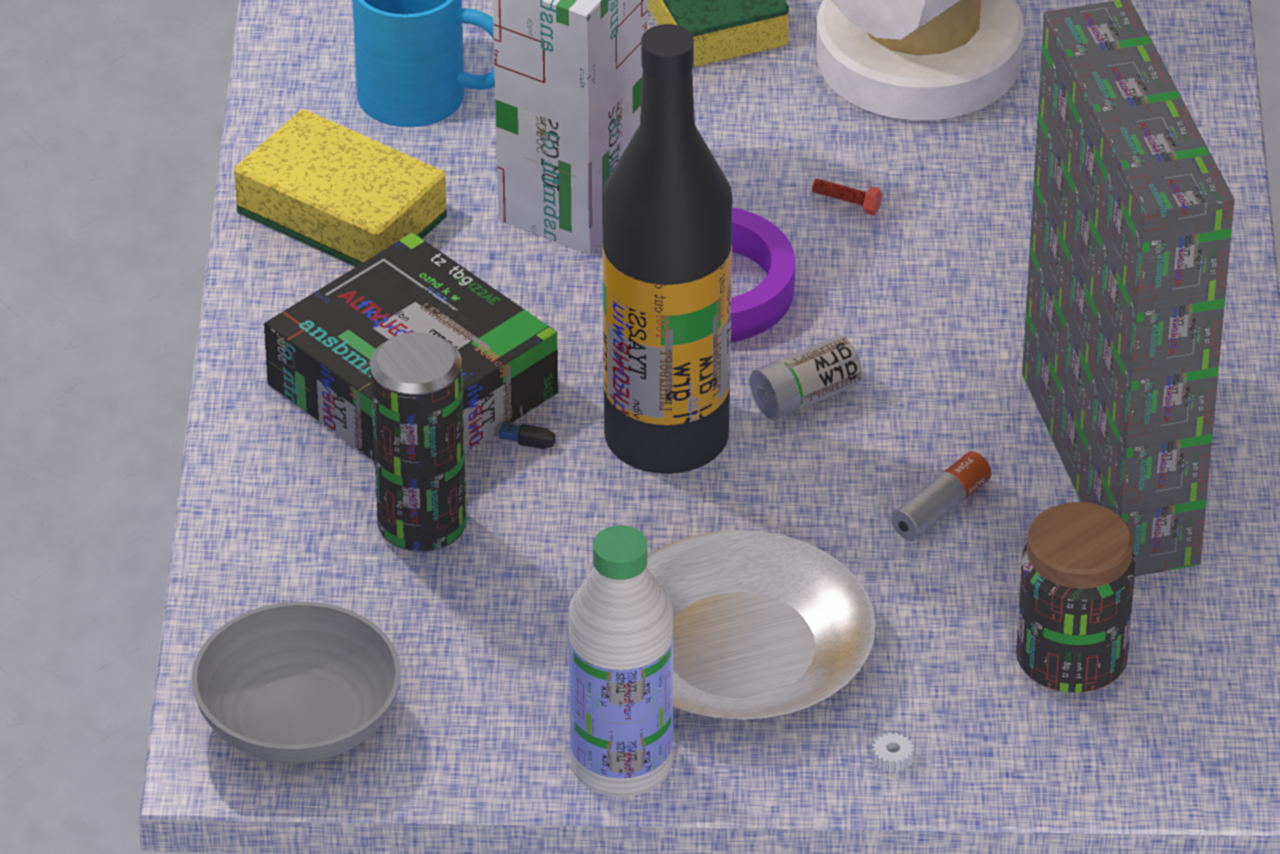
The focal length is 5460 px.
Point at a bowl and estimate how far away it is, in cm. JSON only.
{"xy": [296, 681], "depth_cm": 314.2}
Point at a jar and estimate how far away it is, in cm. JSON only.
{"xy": [1076, 597], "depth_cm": 308.3}
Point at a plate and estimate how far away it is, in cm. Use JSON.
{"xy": [760, 623], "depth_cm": 317.7}
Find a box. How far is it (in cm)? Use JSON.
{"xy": [390, 305], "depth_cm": 331.4}
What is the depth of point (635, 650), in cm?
300.3
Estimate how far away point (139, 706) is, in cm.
402.6
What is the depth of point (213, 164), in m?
4.49
